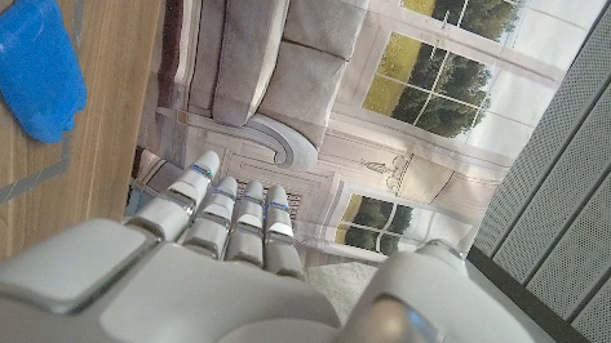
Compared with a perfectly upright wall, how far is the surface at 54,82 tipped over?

Around 86°

